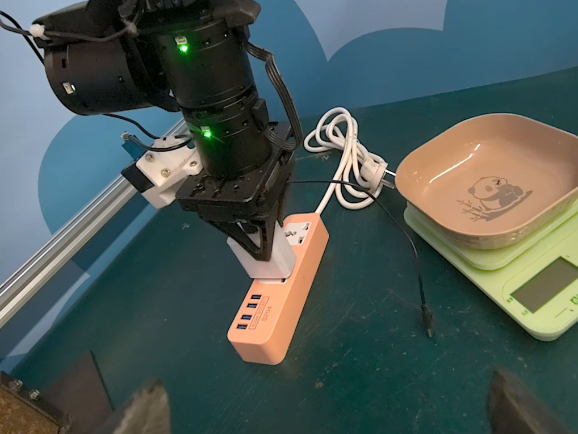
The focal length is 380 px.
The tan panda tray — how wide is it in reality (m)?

0.14

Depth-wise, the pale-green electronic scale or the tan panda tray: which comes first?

pale-green electronic scale

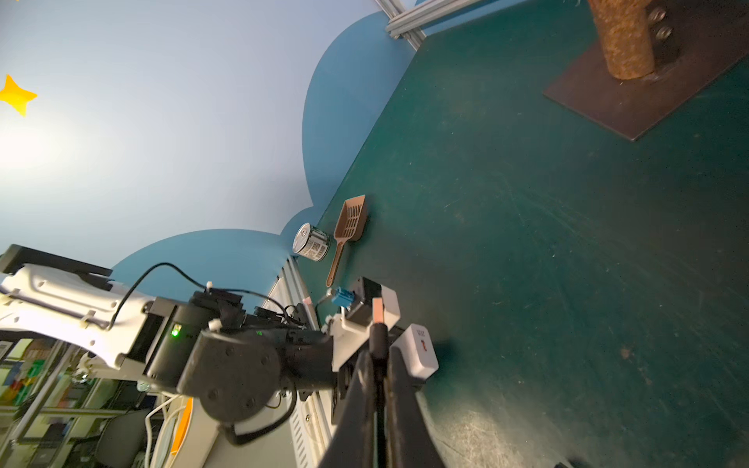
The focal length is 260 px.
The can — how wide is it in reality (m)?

0.09

